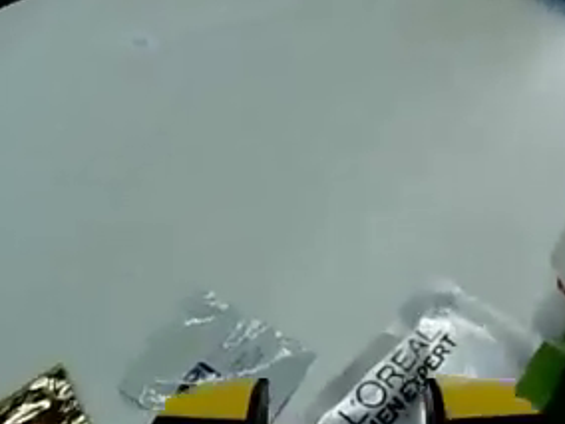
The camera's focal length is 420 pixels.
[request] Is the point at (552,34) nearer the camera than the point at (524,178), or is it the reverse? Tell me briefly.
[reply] Should be the point at (524,178).
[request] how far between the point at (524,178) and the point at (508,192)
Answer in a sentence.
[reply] I get 25 mm.
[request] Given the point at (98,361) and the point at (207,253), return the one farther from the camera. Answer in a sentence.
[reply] That would be the point at (207,253).
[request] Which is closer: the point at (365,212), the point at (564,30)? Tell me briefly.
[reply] the point at (365,212)
